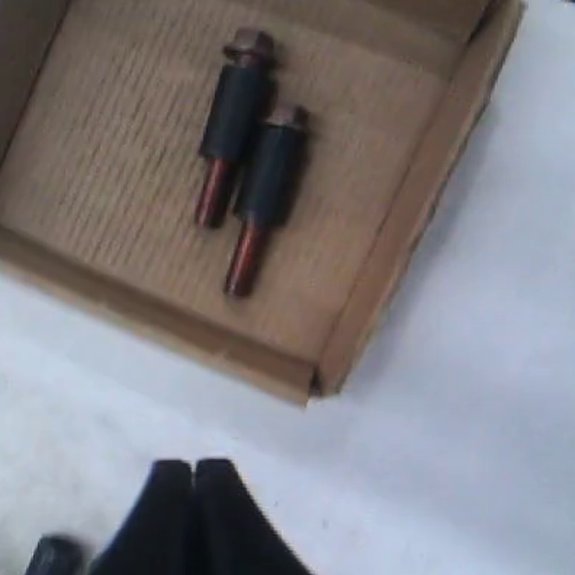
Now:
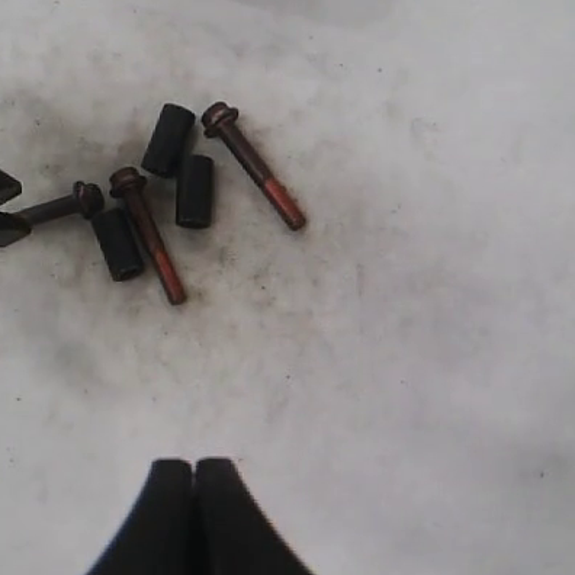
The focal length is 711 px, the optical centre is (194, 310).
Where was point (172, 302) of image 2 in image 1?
out of view
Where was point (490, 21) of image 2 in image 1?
[460, 480]
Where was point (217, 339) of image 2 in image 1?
out of view
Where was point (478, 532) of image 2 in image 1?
out of view
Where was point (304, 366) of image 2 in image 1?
out of view
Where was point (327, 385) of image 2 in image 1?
out of view
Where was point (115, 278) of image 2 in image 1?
out of view
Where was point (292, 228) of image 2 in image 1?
out of view
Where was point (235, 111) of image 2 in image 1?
hidden
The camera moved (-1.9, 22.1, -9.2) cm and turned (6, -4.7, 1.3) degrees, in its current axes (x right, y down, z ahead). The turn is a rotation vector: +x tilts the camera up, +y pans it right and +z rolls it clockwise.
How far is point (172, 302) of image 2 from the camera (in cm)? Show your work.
In image 1: out of view, so can't triangulate
Depth by eye ≈ 35.3 cm
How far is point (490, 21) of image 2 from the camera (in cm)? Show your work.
In image 1: (460, 480)
Lens distortion: small
Without the rotation = (460, 480) rotated by (-6, 4.7, -1.3) degrees = (544, 562)
Parallax in y = 562 - 21 = 541 px
Pixels from centre = 562 - 310 = 252 px
Depth = (focal length · move down - pixels from centre · move ahead) / parallax = (711 · 22.1 - 252 · (-9.2)) / 541 = (15713.1 - (-2318.4)) / 541 = 18031.5 / 541 = 33.3 cm
